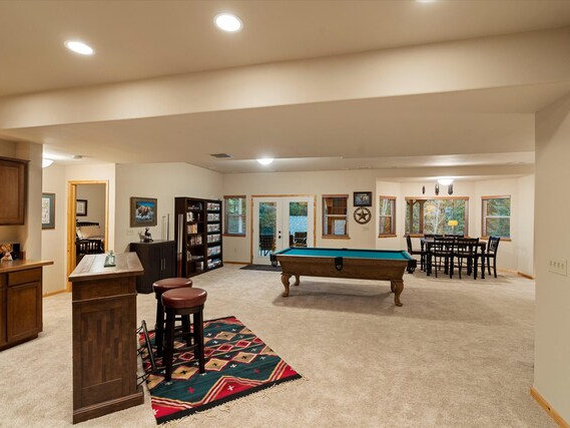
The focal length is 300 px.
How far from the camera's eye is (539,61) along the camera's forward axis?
197 centimetres

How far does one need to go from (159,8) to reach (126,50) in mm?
712

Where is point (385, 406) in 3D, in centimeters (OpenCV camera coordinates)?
(81, 156, 239)

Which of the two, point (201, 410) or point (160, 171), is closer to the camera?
point (201, 410)

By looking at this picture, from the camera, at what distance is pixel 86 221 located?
841 centimetres

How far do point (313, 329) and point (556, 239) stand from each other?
9.32 feet

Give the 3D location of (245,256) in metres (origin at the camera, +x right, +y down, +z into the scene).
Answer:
(-1.19, 1.30, 9.29)

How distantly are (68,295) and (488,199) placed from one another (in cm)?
1044

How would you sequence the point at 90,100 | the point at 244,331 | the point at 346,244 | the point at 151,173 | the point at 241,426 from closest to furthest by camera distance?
1. the point at 241,426
2. the point at 90,100
3. the point at 244,331
4. the point at 151,173
5. the point at 346,244

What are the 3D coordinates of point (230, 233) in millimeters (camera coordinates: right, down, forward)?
(-1699, 603, 9551)

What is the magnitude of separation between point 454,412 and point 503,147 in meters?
3.64

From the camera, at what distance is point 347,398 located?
2503 millimetres

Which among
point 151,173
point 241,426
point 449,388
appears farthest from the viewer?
point 151,173

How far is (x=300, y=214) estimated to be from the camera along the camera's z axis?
8.95 metres

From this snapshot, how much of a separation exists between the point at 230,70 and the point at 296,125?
0.83 meters

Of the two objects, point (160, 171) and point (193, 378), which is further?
point (160, 171)

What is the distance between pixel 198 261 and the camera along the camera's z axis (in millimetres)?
7952

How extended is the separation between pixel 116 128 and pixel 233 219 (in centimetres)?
634

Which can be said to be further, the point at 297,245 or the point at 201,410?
the point at 297,245

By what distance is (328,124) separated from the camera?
3.10 m

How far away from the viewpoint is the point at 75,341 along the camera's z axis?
90.4 inches

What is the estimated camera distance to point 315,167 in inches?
320

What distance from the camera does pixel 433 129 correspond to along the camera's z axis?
10.7 feet
